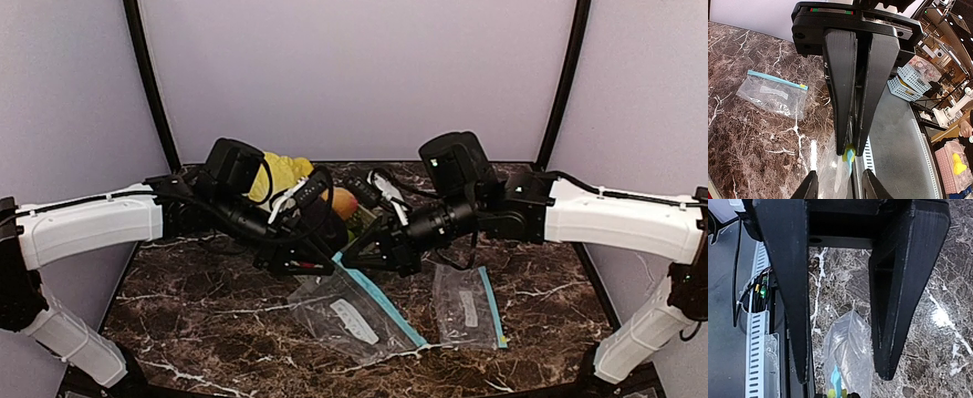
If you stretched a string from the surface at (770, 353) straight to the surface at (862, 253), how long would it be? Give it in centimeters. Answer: Straight line: 23.5 cm.
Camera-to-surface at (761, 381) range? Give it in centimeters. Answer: The surface at (761, 381) sits about 39.7 cm away.
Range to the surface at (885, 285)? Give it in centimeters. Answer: I'd estimate 13.8 cm.
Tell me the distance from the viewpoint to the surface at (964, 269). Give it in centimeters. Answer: Depth: 36.8 cm.
